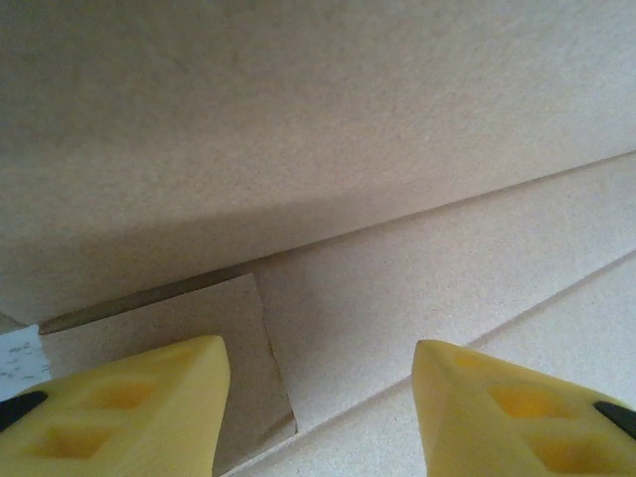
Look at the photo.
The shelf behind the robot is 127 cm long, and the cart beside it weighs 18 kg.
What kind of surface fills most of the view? Plain brown cardboard
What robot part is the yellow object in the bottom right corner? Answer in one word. Finger
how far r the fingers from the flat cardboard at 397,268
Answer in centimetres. It's 4.3 cm.
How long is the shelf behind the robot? 127 cm
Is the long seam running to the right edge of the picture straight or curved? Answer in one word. Straight
